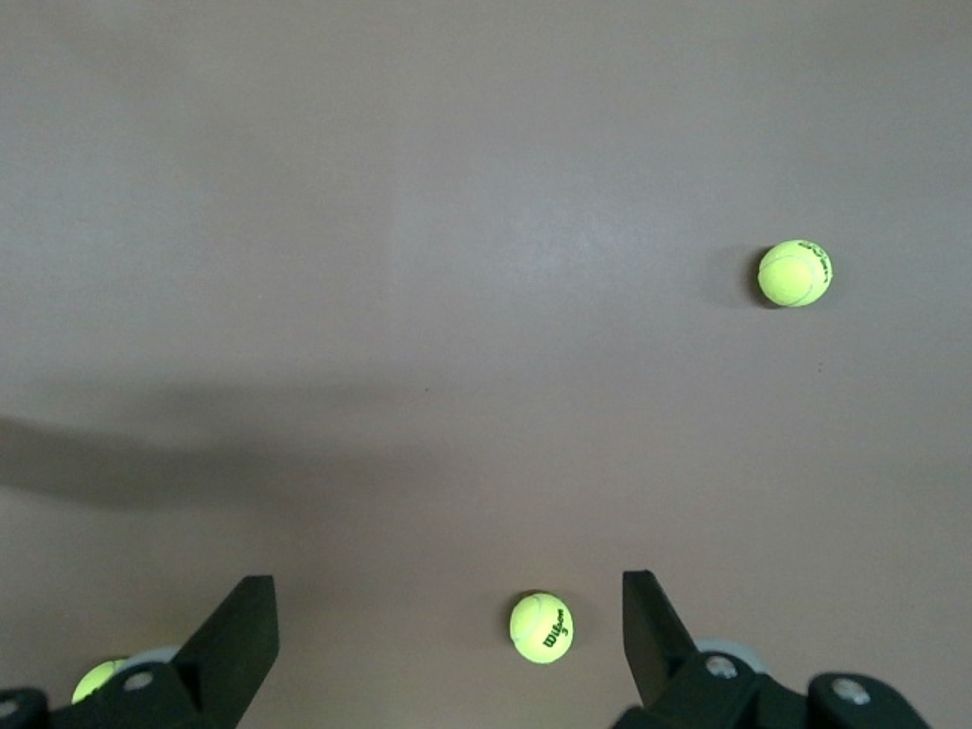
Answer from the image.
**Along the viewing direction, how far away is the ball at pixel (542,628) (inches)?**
roughly 23.7 inches

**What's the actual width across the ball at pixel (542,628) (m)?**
roughly 0.067 metres

